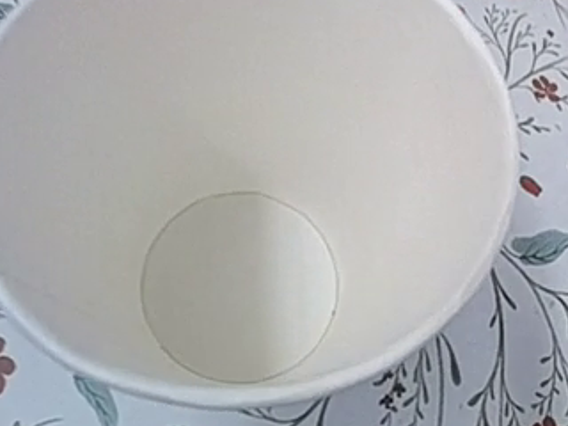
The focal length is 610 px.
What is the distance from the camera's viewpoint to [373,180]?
145 millimetres

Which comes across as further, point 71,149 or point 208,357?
point 208,357

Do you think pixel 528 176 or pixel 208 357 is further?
pixel 528 176

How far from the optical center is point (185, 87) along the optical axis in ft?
0.447

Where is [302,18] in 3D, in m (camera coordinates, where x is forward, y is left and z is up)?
(0.120, -0.004, 0.040)

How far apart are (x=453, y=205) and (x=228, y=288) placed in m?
0.089

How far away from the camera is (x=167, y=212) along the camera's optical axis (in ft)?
0.577

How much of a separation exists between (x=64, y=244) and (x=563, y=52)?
8.62 inches

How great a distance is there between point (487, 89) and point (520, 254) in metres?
0.122

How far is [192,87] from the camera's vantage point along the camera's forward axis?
13.7 centimetres

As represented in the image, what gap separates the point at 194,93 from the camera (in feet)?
0.457

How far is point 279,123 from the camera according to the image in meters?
0.153

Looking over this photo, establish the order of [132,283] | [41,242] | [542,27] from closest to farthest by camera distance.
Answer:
[41,242] < [132,283] < [542,27]

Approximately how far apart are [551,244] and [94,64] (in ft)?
0.543

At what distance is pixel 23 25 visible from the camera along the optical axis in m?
0.094

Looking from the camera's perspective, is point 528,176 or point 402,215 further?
point 528,176

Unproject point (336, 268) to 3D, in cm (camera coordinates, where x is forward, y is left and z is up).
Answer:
(18.1, -1.6, -1.7)

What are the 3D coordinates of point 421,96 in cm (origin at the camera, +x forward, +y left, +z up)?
(11.4, -2.7, 2.3)

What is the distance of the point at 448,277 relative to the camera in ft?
0.296

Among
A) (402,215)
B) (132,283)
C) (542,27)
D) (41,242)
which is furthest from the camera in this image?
(542,27)

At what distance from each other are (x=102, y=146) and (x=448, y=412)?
13.1cm

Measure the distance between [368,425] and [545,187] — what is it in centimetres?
11.0

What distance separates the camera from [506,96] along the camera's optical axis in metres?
0.092
